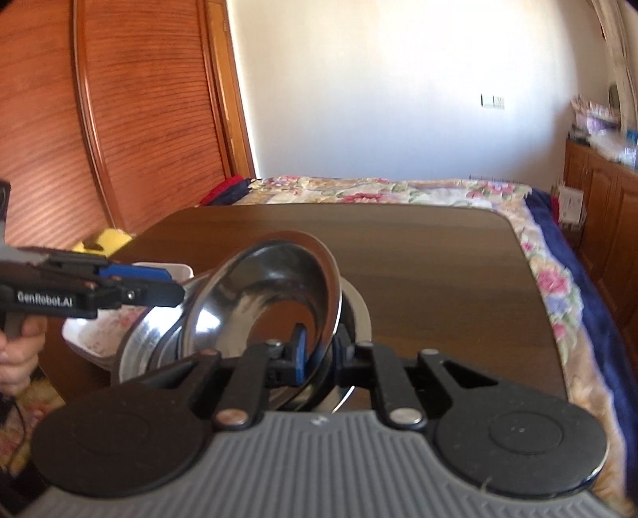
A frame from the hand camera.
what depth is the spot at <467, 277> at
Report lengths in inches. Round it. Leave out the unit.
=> 11
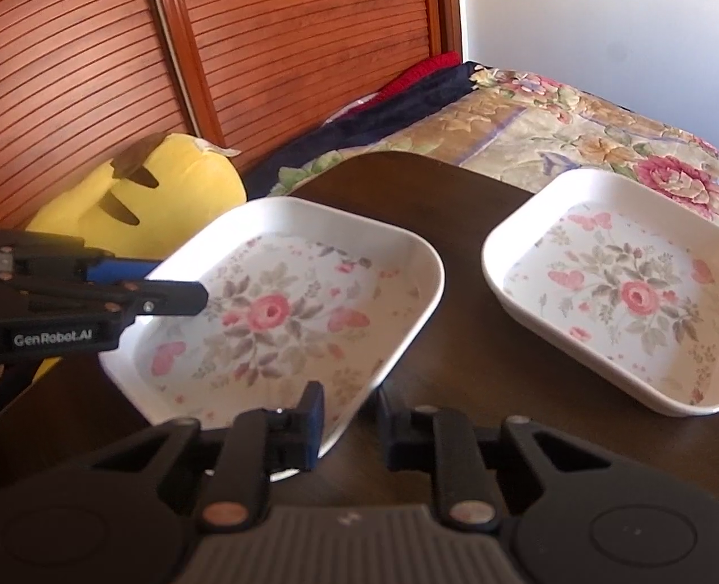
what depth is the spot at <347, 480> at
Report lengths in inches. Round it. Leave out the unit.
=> 6
